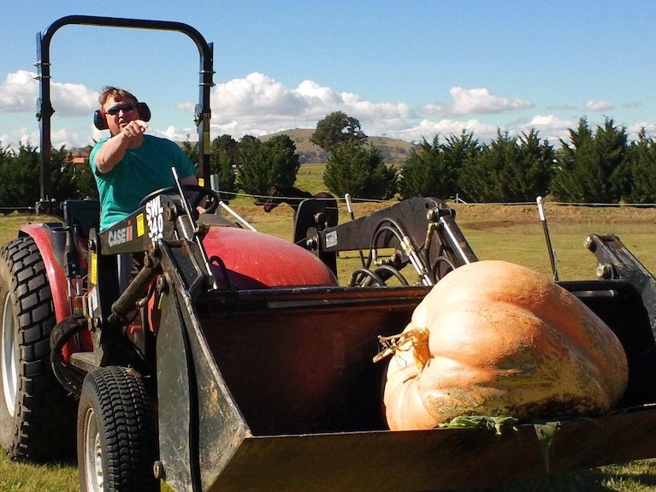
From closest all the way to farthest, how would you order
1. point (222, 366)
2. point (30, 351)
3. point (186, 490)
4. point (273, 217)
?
point (186, 490) → point (222, 366) → point (30, 351) → point (273, 217)

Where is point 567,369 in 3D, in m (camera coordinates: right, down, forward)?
(0.76, 0.39, 2.87)

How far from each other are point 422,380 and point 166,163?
227 centimetres

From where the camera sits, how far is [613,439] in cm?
295

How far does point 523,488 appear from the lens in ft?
15.1

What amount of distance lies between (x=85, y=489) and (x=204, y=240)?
3.82ft

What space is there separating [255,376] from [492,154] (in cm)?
3915

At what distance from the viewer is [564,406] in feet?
9.41

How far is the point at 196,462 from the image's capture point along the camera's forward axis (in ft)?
9.19

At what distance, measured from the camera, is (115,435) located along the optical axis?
3.18m

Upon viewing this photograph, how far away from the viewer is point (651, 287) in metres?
3.63

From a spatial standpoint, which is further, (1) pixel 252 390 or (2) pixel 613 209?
(2) pixel 613 209

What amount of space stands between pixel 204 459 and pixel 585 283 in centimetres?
176

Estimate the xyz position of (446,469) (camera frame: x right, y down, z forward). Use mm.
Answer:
(366, 688, 2793)

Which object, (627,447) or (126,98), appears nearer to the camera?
(627,447)

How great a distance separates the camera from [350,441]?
2.55 m

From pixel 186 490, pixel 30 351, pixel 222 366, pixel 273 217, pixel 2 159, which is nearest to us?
pixel 186 490

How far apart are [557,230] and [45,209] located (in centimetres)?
2434

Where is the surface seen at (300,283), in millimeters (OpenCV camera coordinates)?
(-118, 162, 3908)

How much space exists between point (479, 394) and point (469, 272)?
1.59 feet

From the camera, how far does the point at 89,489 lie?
3.53 metres

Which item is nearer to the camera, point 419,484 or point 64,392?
point 419,484

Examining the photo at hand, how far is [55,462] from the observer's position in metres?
4.85
